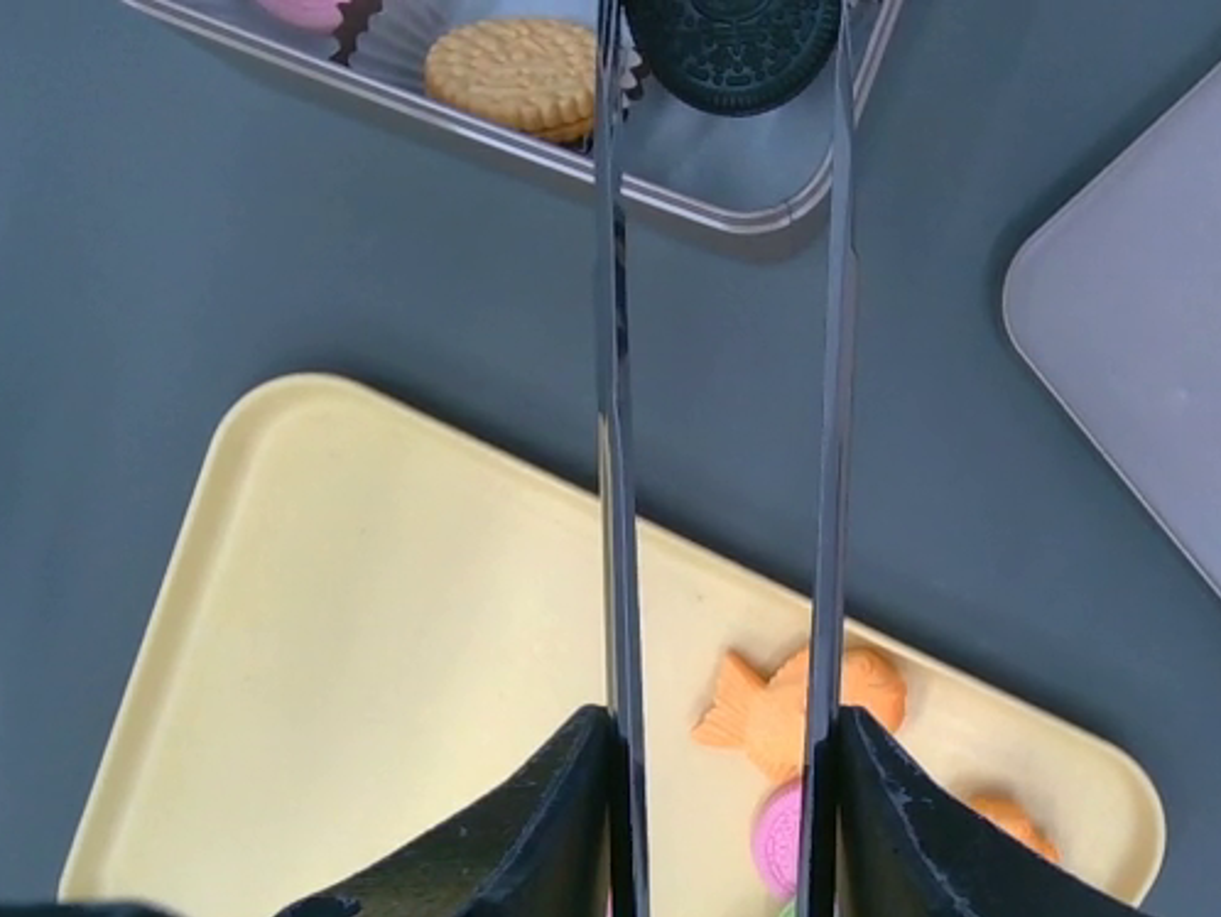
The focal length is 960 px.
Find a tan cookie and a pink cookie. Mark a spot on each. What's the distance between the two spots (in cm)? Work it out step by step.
Tan cookie: at (518, 72), depth ≈ 23.8 cm
Pink cookie: at (775, 839), depth ≈ 29.7 cm
Gap in the image plane ≈ 21.7 cm
Depth gap = 29.7 - 23.8 = 5.9 cm
Distance = √(gap in the image plane² + depth gap²) = √(21.7² + 5.9²) = 22.5 cm
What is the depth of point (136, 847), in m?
0.315
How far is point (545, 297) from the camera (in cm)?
27.7
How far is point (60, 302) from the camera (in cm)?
28.3
